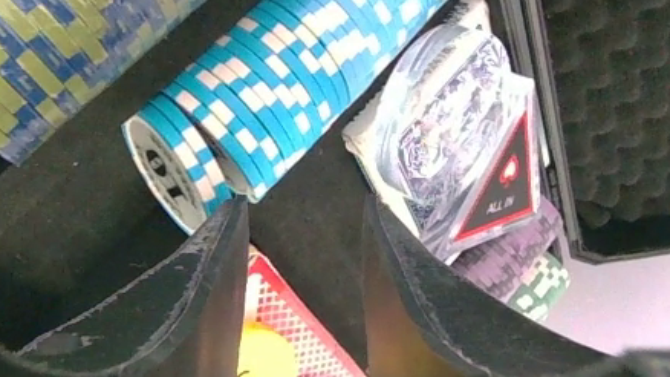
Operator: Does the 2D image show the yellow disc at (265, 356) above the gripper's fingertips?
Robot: no
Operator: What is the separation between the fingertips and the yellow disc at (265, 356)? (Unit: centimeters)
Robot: ~5.9 cm
